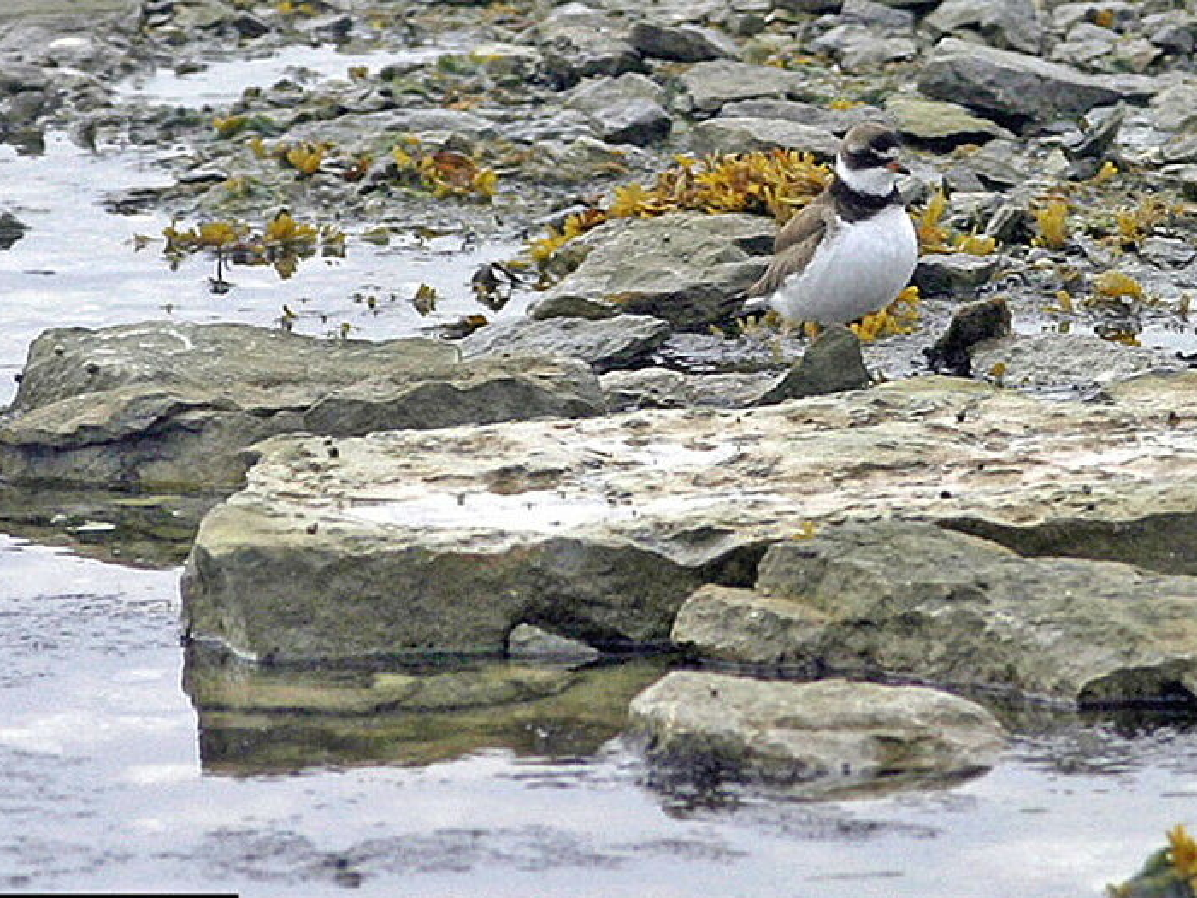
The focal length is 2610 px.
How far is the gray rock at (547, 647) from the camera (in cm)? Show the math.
Endpoints: (507, 638), (600, 658)
True span ≈ 31.6 cm
Span in the image = √((600 - 507)² + (658 - 638)²) = 95 px
Depth = focal length × true span / span in the image = 2610 × 31.6 / 95 = 868.2 cm
